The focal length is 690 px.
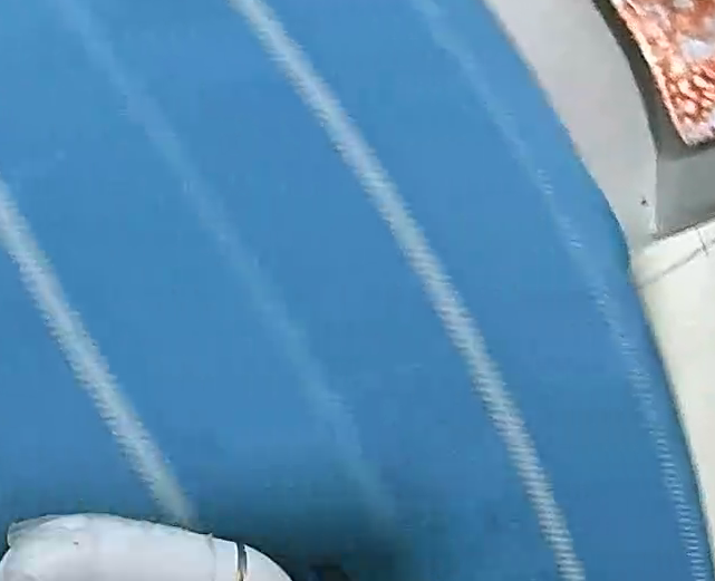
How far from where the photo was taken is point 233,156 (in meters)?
0.137

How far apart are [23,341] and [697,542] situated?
0.563 feet

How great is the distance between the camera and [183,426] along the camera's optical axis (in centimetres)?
12.9

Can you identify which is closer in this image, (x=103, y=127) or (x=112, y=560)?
(x=112, y=560)

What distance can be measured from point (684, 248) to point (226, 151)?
49.5 centimetres

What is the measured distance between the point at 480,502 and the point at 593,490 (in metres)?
0.031

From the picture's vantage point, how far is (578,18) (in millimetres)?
534

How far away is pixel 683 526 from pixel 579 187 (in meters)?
0.087

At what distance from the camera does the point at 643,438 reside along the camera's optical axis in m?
0.157

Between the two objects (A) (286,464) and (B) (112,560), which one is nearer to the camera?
(B) (112,560)

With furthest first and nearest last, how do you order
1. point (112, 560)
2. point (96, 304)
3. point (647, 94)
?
point (647, 94), point (96, 304), point (112, 560)

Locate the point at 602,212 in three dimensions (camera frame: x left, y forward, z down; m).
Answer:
(-0.061, 0.160, -0.020)

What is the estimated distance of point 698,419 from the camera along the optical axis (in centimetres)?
50.9

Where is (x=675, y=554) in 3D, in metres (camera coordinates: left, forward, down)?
(-0.088, 0.158, 0.062)

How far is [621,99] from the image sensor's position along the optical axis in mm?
533

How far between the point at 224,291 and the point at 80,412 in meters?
0.037

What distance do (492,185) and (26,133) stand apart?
10.0cm

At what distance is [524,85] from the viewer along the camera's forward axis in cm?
15.8

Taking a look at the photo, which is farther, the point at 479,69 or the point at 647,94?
the point at 647,94

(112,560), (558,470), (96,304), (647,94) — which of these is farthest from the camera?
(647,94)

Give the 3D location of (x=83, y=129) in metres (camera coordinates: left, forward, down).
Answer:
(0.053, 0.130, -0.034)

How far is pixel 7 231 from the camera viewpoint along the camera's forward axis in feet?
0.405

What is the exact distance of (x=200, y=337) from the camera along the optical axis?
132 mm
